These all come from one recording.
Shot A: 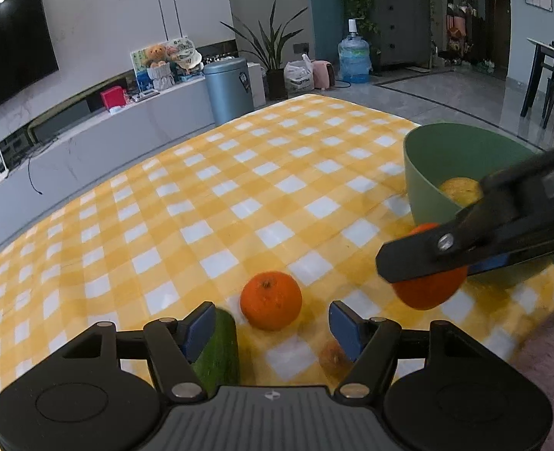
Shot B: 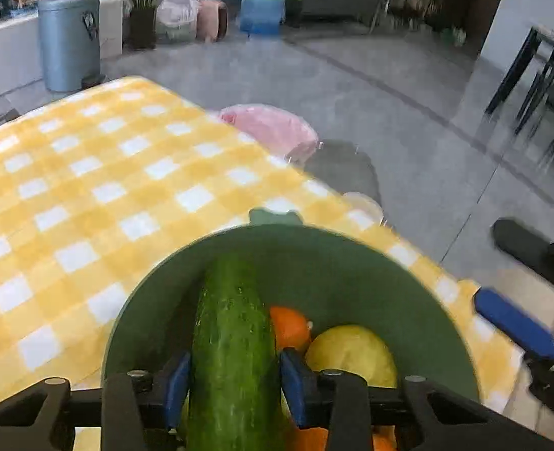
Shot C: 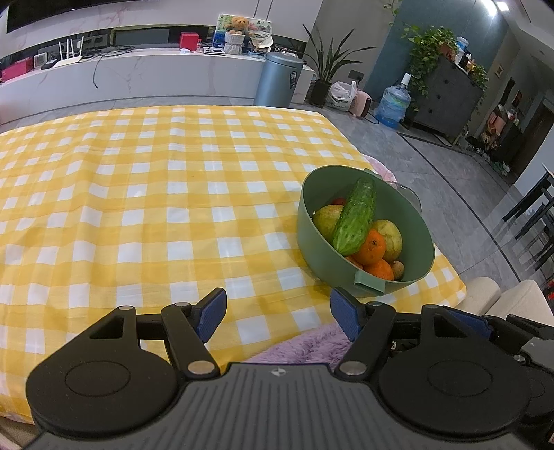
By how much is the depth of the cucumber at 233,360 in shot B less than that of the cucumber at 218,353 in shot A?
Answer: 0.042 m.
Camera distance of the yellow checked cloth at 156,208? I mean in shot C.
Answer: 0.320 m.
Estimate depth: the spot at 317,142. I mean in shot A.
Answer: 0.426 m.
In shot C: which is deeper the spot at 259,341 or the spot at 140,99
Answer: The spot at 140,99.
